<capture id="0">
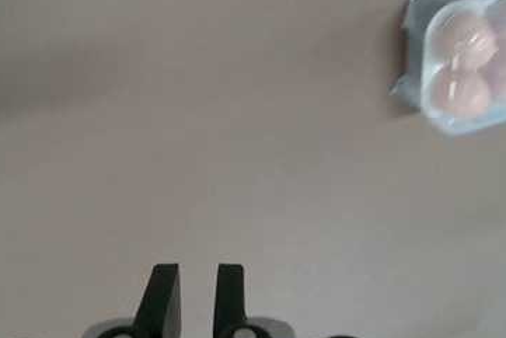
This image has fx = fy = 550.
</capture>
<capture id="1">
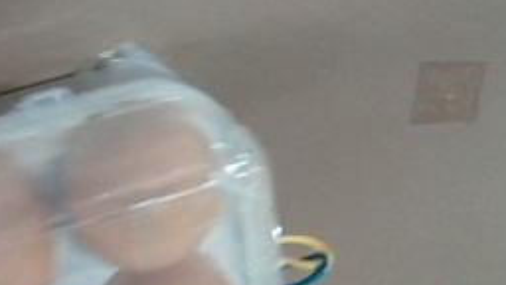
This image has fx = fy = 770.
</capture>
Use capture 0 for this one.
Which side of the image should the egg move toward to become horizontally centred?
left
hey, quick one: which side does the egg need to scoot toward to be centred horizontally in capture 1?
right
